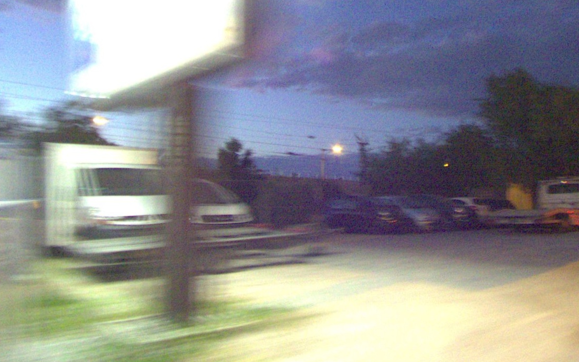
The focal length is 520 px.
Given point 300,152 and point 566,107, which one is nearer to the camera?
point 566,107

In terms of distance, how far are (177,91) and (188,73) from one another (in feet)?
0.80

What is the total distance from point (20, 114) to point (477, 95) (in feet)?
75.0

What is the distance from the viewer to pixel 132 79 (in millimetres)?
6055

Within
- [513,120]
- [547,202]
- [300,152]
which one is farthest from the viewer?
[300,152]

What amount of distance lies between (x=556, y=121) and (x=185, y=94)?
2254cm

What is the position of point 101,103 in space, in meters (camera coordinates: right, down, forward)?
(-2.53, -1.01, 7.09)

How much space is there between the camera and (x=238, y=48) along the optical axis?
14.8 ft

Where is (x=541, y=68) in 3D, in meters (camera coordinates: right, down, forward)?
(12.47, -5.32, 25.31)

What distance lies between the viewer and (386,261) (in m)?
11.0

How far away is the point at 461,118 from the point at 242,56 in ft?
102

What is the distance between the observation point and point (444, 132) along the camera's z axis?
27.3 m

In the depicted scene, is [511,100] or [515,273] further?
[511,100]

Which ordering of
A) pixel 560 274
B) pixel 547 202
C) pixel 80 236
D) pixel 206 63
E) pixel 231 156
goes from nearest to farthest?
pixel 206 63, pixel 560 274, pixel 80 236, pixel 547 202, pixel 231 156

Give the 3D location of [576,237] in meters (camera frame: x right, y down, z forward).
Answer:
(9.63, 1.82, 17.20)

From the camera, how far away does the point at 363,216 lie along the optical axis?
19.5 metres

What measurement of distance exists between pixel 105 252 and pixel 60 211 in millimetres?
3588

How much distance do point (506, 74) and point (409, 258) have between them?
1913 cm

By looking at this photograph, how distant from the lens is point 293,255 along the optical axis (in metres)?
11.7

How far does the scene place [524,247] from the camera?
13702 mm

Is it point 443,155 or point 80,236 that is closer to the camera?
point 80,236

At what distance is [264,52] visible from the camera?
4754mm

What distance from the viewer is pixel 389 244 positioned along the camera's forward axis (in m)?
14.3
